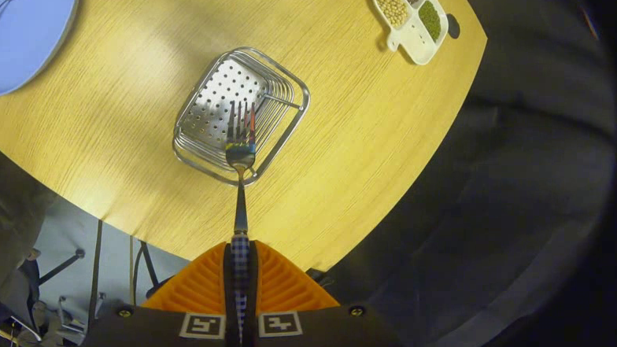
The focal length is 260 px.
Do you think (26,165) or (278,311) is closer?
(278,311)

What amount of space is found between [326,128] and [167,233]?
26.5cm

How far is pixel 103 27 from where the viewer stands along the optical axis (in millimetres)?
156

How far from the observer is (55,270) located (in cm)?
58.5

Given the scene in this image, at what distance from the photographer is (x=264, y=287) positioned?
0.10 meters

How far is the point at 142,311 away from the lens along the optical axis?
0.06 meters

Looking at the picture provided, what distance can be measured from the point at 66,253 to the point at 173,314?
1366 millimetres

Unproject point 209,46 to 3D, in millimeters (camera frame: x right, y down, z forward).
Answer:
(-96, -151, 222)

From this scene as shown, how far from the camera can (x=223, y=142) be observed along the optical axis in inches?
10.53

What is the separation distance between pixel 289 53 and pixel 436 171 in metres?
0.40

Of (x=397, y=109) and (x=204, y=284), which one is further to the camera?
(x=397, y=109)

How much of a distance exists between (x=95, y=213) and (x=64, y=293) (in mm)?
1460

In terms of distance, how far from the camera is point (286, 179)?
0.34m

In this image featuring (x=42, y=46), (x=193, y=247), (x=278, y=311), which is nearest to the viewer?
(x=278, y=311)

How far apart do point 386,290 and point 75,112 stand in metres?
0.71

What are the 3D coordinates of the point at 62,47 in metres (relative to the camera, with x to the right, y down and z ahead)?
(-0.243, -0.145, 0.140)

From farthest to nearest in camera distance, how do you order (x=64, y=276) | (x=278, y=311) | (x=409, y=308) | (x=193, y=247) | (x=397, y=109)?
(x=64, y=276), (x=409, y=308), (x=397, y=109), (x=193, y=247), (x=278, y=311)

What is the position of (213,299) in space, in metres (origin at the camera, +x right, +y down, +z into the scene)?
(-0.033, 0.059, 0.086)

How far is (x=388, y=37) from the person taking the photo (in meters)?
0.30

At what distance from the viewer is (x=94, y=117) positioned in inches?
7.68

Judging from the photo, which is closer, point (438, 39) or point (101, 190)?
point (101, 190)

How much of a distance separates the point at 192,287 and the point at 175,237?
10.09 inches

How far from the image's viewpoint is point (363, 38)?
0.30 meters
